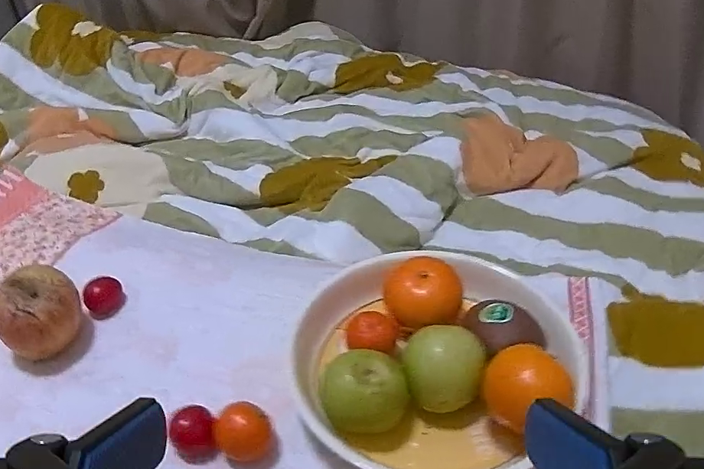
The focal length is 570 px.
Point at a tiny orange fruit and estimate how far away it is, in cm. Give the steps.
Position in the image: (243, 428)
Opposite edges: (222, 411), (264, 454)
Span in pixels = √((264 − 222)² + (454 − 411)²) = 60 px
True span ≈ 3.6 cm
Depth = focal length × true span / span in pixels = 570 × 3.6 / 60 = 34.2 cm
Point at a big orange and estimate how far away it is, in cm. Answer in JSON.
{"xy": [519, 377], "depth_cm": 31.4}
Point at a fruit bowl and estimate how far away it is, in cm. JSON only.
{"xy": [460, 449], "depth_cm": 34.0}
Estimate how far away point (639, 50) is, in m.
1.25
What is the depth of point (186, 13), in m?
1.41
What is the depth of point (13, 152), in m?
1.00
